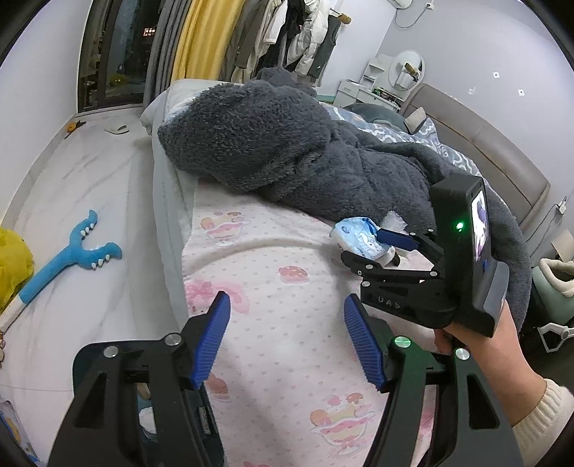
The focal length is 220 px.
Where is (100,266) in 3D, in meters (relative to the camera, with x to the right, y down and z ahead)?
(-0.616, 0.104, 0.543)

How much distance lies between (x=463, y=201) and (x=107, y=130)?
6.124 feet

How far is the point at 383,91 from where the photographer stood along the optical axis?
1.874m

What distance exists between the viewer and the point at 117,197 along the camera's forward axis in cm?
76.1

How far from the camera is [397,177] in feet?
1.153

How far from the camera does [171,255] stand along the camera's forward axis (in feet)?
0.937

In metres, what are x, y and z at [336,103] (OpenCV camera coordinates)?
(0.564, -1.473, 2.195)

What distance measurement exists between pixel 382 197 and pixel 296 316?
0.762ft

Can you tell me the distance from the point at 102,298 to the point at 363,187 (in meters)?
0.740

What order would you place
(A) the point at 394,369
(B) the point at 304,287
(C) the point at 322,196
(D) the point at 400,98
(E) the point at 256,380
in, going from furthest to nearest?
(D) the point at 400,98 > (C) the point at 322,196 > (B) the point at 304,287 > (E) the point at 256,380 > (A) the point at 394,369

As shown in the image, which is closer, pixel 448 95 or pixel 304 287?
pixel 304 287

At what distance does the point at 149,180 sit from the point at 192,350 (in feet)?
3.513

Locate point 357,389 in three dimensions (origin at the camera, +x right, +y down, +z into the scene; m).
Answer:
(0.061, 0.135, 0.153)

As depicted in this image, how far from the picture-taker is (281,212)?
29.1 centimetres

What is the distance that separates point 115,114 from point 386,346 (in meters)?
2.202

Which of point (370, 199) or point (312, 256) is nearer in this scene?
point (312, 256)

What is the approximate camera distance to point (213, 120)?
0.208 m

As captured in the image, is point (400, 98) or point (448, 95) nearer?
point (448, 95)

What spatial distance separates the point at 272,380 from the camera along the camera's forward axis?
0.499 feet

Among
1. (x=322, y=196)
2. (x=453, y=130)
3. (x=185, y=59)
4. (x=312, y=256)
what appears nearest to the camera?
(x=312, y=256)

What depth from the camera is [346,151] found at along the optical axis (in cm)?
35.8

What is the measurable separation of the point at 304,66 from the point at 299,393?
7.194 ft

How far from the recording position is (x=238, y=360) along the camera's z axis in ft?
0.533
